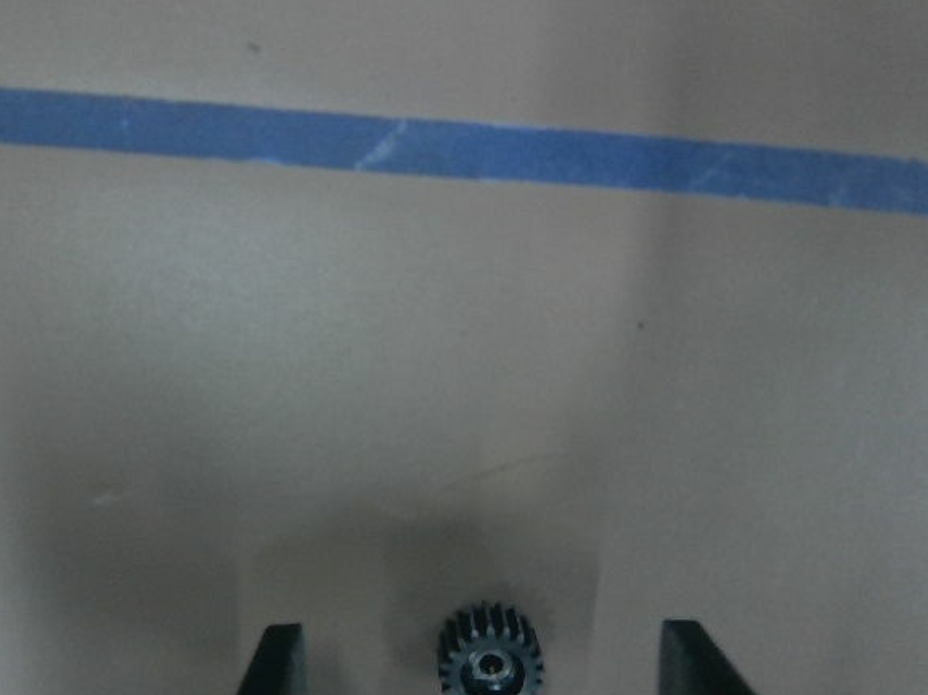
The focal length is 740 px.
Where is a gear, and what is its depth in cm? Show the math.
Location: (490, 655)
Edge pixels: (438, 671), (540, 649)
Apparent size = √((540 - 438)² + (671 - 649)²) = 104 px
Physical size ≈ 2.2 cm
Depth = focal length · physical size / apparent size = 740 · 2.2 / 104 = 15.7 cm
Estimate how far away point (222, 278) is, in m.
0.14
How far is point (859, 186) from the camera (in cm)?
14.1
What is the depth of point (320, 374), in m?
0.15
